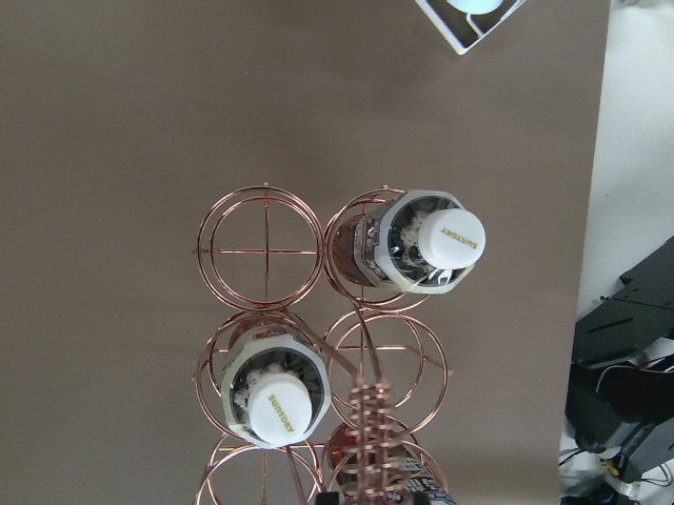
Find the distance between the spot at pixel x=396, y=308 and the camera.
19.2 inches
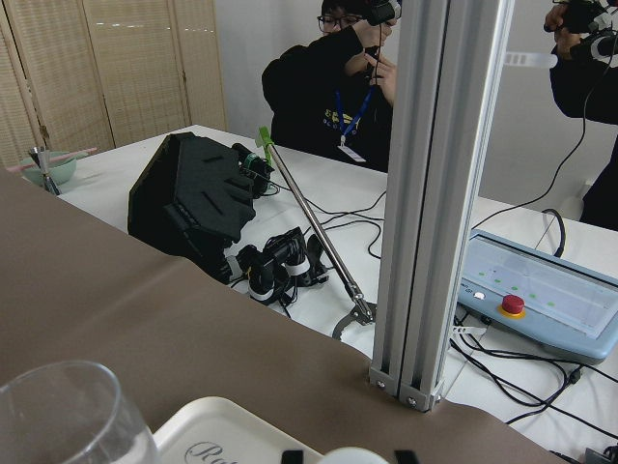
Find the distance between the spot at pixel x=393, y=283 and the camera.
15.2 inches
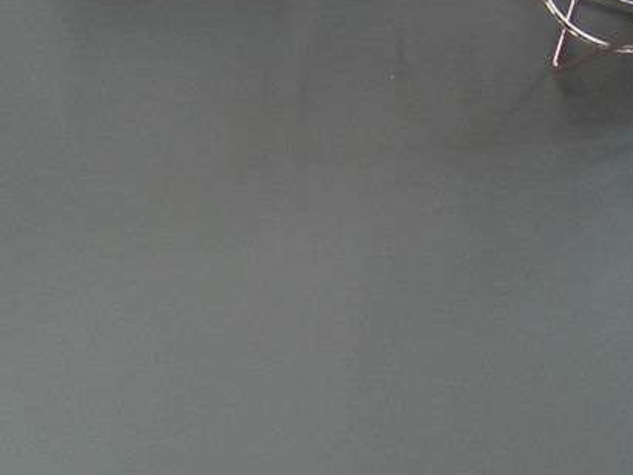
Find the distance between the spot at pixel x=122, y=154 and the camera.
14.6 inches
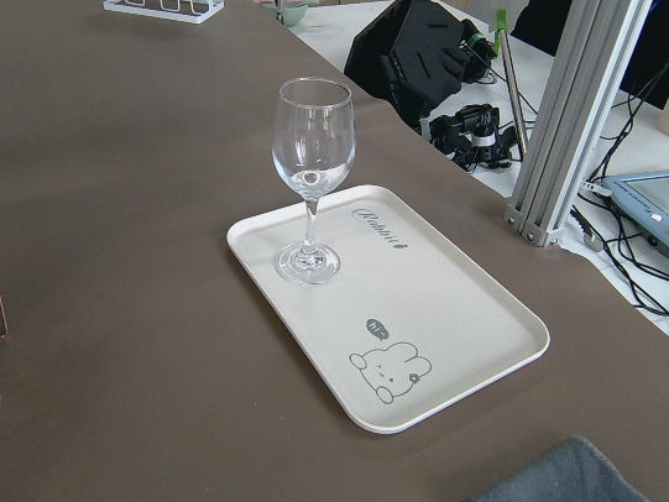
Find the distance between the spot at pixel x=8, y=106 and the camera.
33.6 inches
